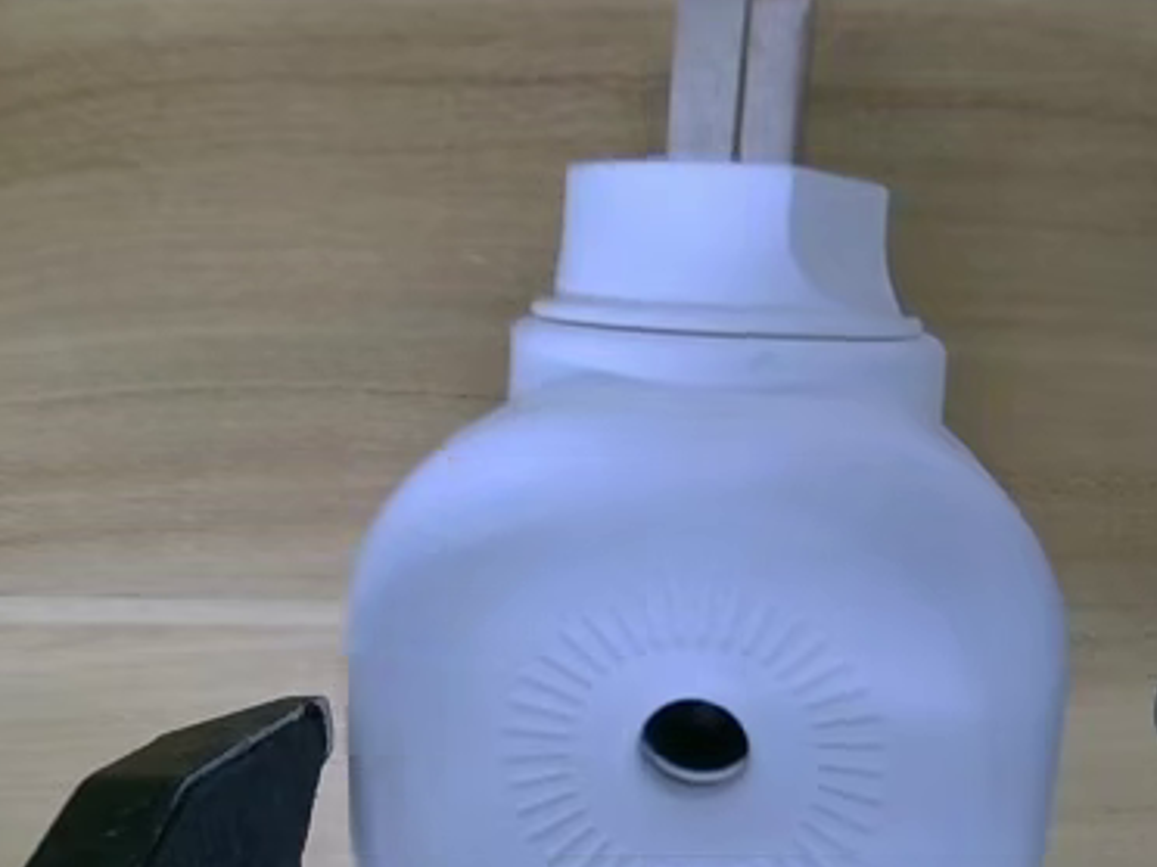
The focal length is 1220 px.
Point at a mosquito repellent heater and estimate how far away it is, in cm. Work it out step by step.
Position in the image: (713, 644)
Edge pixels: (407, 483), (1038, 546)
Size in pixels = sqrt((1038 - 407)**2 + (546 - 483)**2) = 634 px
Real size ~ 4.4 cm
Distance from the camera = focal length * real size / size in pixels = 1220 * 4.4 / 634 = 8.5 cm
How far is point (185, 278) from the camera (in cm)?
12.1
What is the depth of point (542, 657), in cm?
8.7
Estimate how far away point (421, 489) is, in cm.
8.5
